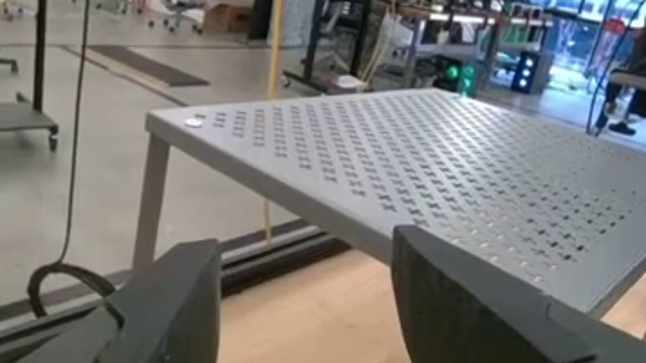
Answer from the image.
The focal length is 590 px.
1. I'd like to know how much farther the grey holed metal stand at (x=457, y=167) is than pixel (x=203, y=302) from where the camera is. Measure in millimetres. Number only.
243
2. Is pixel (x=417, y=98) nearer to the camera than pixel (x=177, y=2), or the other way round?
pixel (x=417, y=98)
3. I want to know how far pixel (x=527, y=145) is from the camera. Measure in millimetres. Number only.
408
